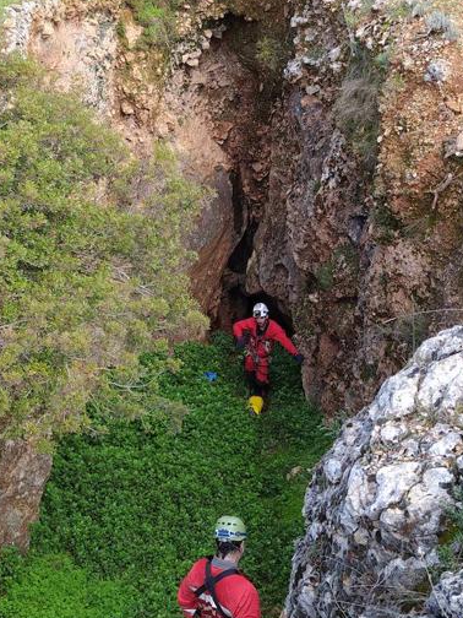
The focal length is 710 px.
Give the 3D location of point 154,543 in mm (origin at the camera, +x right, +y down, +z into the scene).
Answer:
(-892, 2719, 8269)

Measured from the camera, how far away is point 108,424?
9.83 metres

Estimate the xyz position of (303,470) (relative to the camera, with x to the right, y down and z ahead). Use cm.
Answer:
(96, 216, 964)

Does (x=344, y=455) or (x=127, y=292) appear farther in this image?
(x=127, y=292)

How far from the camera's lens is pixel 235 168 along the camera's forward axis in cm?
1401

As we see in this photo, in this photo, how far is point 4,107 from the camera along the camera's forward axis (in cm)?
724

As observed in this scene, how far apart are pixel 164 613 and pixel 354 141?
6.01 metres

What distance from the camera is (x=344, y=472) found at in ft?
15.3

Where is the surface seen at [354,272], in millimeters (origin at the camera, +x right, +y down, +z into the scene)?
(1684, -499, 9829)

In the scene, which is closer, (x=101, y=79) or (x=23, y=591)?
(x=23, y=591)

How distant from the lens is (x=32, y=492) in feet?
27.5

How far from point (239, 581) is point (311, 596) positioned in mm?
830

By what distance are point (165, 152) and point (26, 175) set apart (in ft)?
5.99

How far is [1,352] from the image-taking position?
603cm

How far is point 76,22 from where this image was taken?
10.6 m

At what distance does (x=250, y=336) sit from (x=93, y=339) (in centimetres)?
465

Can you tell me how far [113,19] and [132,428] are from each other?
253 inches

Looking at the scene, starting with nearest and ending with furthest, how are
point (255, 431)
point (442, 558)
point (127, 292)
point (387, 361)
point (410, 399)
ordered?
1. point (442, 558)
2. point (410, 399)
3. point (127, 292)
4. point (387, 361)
5. point (255, 431)

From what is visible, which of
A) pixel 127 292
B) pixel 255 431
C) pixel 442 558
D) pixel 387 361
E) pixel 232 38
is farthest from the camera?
pixel 232 38

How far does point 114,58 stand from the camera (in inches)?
451

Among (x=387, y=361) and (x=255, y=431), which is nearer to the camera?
(x=387, y=361)

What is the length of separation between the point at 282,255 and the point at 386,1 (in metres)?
4.69

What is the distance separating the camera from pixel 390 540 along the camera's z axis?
395 cm
